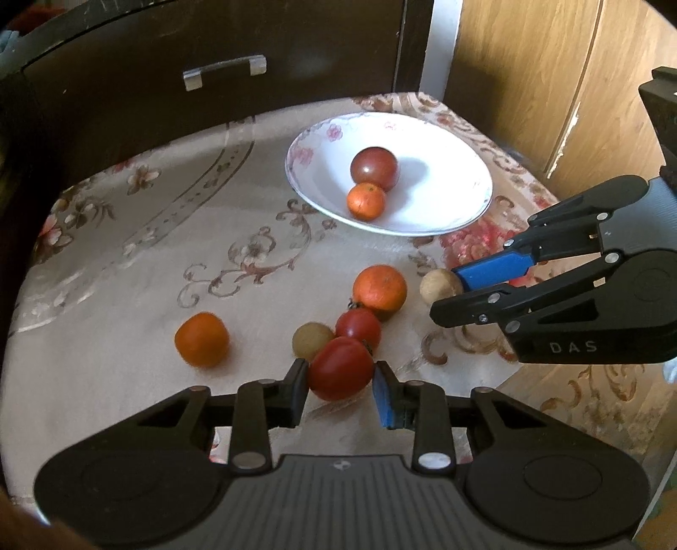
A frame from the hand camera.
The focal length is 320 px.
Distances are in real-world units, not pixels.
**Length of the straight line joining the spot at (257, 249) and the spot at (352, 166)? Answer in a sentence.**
It's about 11 centimeters.

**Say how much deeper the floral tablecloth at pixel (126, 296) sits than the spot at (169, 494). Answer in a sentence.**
I'd say 16 centimeters.

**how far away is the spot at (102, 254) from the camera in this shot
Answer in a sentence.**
The camera is 23 centimeters from the spot at (102, 254).

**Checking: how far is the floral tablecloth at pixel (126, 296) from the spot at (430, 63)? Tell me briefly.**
approx 99 centimeters

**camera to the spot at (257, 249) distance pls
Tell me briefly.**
Roughly 24 centimeters from the viewpoint.

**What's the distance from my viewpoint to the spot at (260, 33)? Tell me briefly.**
About 25 centimeters from the camera.

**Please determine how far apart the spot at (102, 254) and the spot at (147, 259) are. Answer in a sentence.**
That's roughly 6 centimeters.

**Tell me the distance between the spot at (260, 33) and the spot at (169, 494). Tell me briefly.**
Roughly 38 centimeters.

